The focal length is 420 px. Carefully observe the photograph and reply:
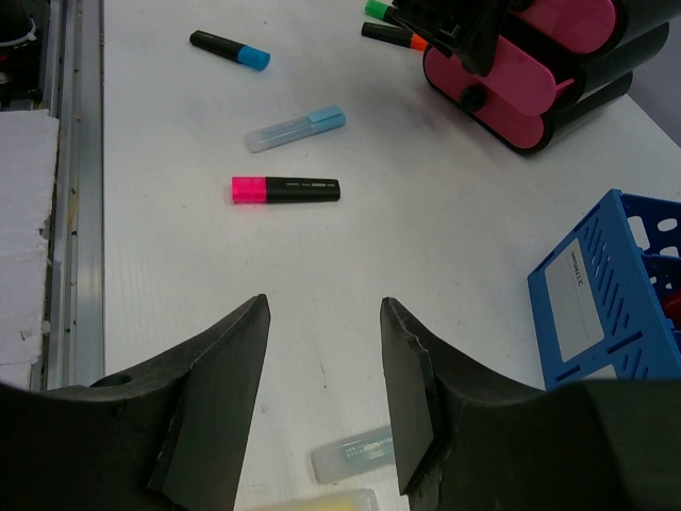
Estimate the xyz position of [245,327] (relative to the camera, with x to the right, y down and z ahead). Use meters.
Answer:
(-0.027, 0.018, 0.116)

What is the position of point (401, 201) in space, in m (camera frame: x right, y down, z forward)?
(0.063, -0.062, 0.431)

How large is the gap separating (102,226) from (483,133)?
43.2 cm

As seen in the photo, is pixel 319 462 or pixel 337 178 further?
pixel 337 178

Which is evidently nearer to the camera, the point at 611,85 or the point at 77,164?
the point at 77,164

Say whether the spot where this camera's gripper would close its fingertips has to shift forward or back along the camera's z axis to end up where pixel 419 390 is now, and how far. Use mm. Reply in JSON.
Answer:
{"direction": "back", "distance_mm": 69}

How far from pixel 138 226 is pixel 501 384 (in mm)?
370

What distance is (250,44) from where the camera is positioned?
0.549 metres

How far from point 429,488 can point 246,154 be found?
1.344 ft

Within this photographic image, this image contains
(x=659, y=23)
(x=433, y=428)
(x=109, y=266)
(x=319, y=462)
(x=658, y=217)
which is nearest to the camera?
(x=433, y=428)

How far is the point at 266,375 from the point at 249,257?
108 mm

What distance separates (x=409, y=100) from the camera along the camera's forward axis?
52.7 centimetres

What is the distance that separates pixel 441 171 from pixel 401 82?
0.530 ft

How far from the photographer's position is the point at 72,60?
1.626 feet

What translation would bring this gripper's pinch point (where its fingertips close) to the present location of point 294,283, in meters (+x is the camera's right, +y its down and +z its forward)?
(-0.034, 0.002, 0.214)

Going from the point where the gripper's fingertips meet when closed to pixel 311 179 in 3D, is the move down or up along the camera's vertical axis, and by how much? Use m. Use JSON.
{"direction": "up", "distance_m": 0.098}

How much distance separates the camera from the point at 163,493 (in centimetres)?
7.0

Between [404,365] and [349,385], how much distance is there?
23.4 centimetres

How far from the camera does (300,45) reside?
563 mm

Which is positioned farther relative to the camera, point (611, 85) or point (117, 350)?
point (611, 85)

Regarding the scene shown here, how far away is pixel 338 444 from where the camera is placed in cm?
29.6

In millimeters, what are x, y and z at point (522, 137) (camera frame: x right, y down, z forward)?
(208, -142, 474)

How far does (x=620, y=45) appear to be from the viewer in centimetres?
40.7

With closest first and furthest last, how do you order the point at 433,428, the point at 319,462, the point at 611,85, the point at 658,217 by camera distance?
the point at 433,428 → the point at 319,462 → the point at 658,217 → the point at 611,85

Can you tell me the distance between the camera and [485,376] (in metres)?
0.081

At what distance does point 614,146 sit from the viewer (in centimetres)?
53.0

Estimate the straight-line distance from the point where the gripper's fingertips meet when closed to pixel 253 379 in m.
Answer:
0.035
